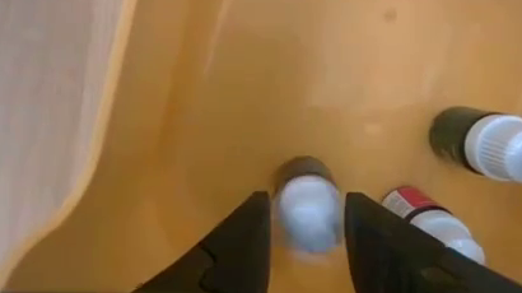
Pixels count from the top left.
Q: How much do the fingers need to go left or right to get in line with the dark-bodied bottle seen at (494,147), in cm?
A: 4.8 centimetres right.
Q: From where the fingers are now, what move reaches the white-capped food coloring bottle seen at (303,204)? Give all three directions. (Unit: cm)
A: 0.1 centimetres left, 0.8 centimetres up, 0.5 centimetres back.
Q: what is distance of the dark-bodied bottle seen at (494,147) to the camera
(Unit: cm)
A: ~10.5 centimetres.
Q: wrist view, fingers at the dark-bodied bottle seen at (494,147), up or down?
A: Up.
